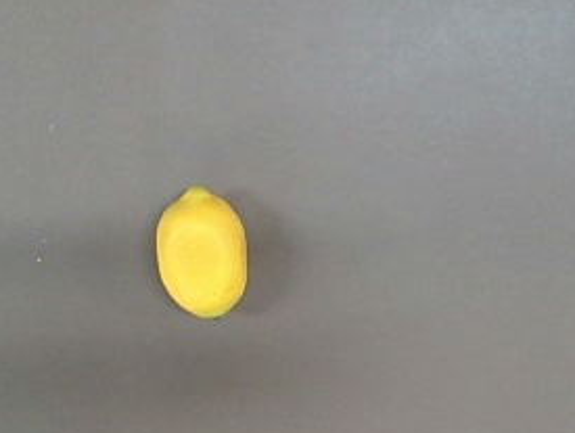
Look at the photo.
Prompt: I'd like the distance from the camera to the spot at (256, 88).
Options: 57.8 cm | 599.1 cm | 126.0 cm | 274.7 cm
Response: 57.8 cm

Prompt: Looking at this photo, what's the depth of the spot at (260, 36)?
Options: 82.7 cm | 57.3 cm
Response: 57.3 cm

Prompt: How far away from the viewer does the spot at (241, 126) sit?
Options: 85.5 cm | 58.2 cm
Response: 58.2 cm

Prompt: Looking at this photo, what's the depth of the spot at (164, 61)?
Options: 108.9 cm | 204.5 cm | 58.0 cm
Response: 58.0 cm

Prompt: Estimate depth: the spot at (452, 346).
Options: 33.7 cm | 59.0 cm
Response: 59.0 cm

